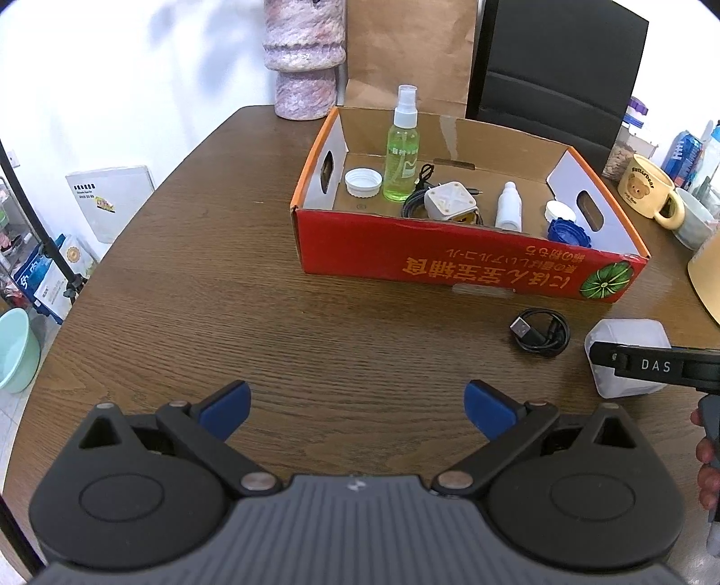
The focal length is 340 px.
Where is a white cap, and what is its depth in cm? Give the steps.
Position in the image: (362, 181)
Endpoints: (344, 183), (382, 183)
Apparent size = 382 − 344 = 38 px
True size ≈ 4.1 cm
Distance = focal length × true size ÷ apparent size = 340 × 4.1 ÷ 38 = 36.7 cm
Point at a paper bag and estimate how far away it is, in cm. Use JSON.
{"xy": [410, 50], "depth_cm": 41.7}
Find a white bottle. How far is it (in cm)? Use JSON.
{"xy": [509, 208], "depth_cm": 32.2}
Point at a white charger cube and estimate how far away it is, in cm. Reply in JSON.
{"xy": [450, 201], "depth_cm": 30.5}
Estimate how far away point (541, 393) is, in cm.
22.7
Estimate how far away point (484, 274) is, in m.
0.268
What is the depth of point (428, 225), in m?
0.235
